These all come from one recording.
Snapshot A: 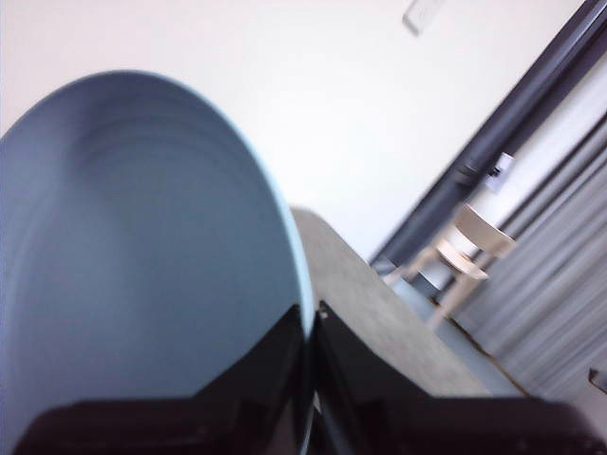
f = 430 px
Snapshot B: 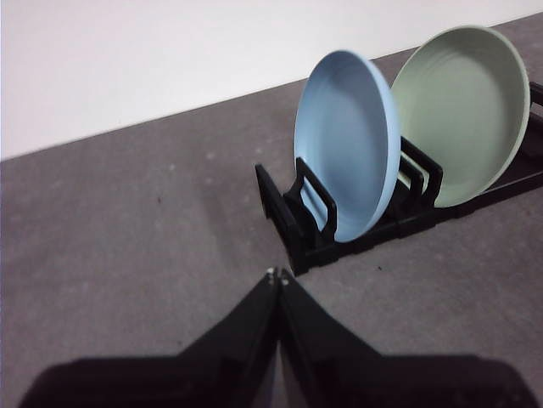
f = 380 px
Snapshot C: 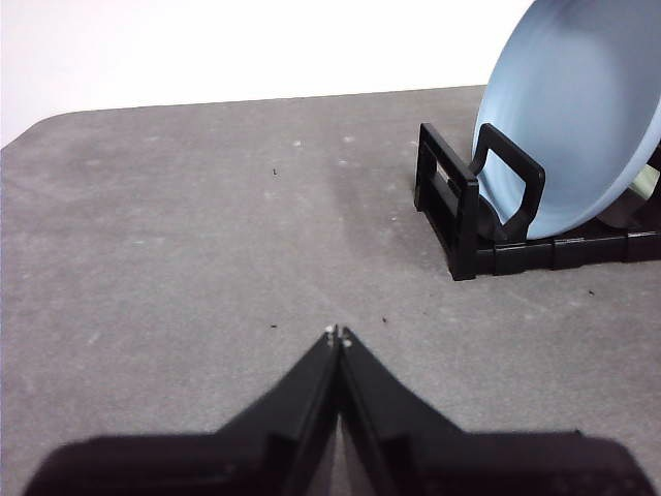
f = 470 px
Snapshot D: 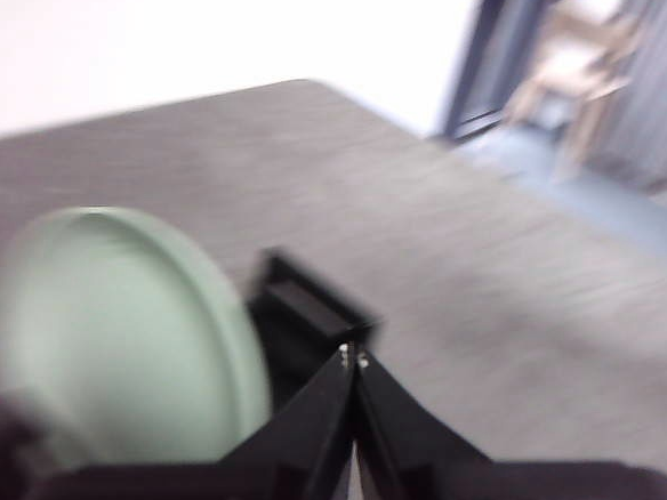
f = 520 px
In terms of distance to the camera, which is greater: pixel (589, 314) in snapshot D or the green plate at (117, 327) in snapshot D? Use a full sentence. Between pixel (589, 314) in snapshot D and the green plate at (117, 327) in snapshot D, the one lying at greater depth is pixel (589, 314) in snapshot D.
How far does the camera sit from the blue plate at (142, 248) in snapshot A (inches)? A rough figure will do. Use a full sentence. From the lens, the blue plate at (142, 248) in snapshot A is about 7 in away.
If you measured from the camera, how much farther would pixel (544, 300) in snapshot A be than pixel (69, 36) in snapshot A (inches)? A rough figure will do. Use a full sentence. Seen from the camera, pixel (544, 300) in snapshot A lies further off than pixel (69, 36) in snapshot A by about 97 in.
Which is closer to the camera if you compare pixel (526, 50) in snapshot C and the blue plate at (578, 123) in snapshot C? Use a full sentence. Of pixel (526, 50) in snapshot C and the blue plate at (578, 123) in snapshot C, the one in front from the camera's view is the blue plate at (578, 123) in snapshot C.
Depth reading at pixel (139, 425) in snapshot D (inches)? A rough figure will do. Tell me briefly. Pixel (139, 425) in snapshot D sits 12 in from the camera.
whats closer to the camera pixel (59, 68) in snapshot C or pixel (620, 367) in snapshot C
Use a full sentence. Looking at pixel (59, 68) in snapshot C and pixel (620, 367) in snapshot C, the camera sits closer to pixel (620, 367) in snapshot C.
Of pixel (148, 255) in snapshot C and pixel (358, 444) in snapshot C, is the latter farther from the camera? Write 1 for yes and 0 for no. 0
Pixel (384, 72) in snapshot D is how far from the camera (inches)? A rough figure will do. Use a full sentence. Seen from the camera, pixel (384, 72) in snapshot D lies at a depth of 47 in.
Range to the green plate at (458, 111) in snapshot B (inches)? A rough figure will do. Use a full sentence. The depth of the green plate at (458, 111) in snapshot B is 18 in.
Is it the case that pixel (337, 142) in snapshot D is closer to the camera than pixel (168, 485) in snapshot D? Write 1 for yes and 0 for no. 0
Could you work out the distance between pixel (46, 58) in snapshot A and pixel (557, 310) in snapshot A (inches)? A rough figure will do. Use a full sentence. Taking depth into account, pixel (46, 58) in snapshot A and pixel (557, 310) in snapshot A are 129 in apart.
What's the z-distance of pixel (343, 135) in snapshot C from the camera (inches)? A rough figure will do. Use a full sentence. The distance between the lens and pixel (343, 135) in snapshot C is 23 in.
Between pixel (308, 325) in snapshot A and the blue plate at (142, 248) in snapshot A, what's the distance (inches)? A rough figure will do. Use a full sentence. The real-world distance between pixel (308, 325) in snapshot A and the blue plate at (142, 248) in snapshot A is approximately 4 in.
